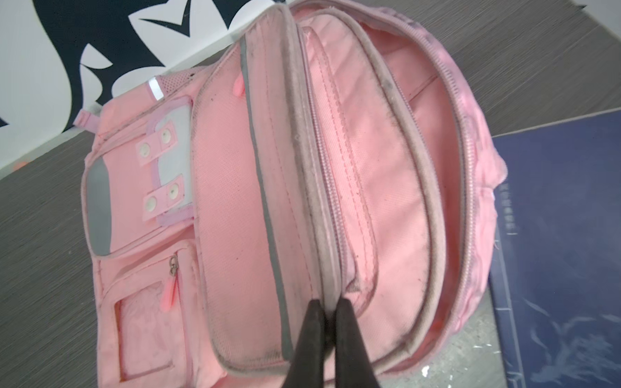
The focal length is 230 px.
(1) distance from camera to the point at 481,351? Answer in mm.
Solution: The point at 481,351 sits about 258 mm away.
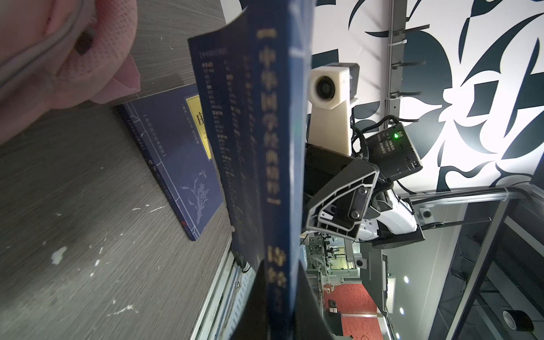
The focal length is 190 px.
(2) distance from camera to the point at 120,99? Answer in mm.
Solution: The point at 120,99 sits about 198 mm away.
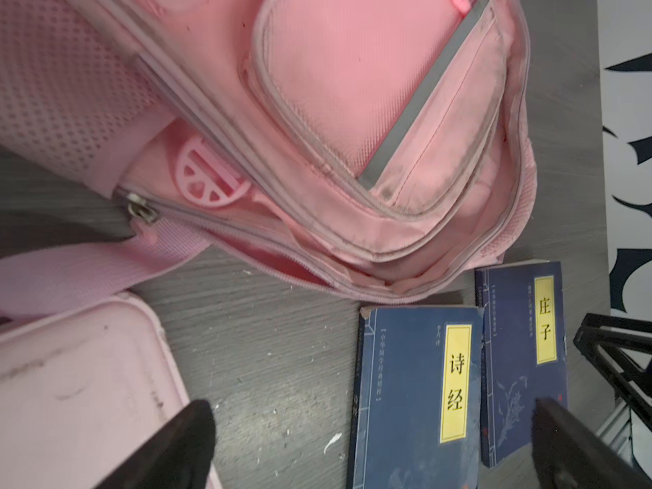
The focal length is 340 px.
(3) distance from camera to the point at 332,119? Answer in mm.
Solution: The point at 332,119 sits about 179 mm away.
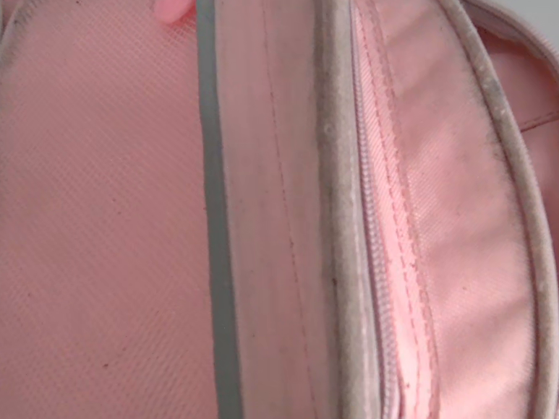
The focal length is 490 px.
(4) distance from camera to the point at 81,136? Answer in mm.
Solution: The point at 81,136 sits about 169 mm away.
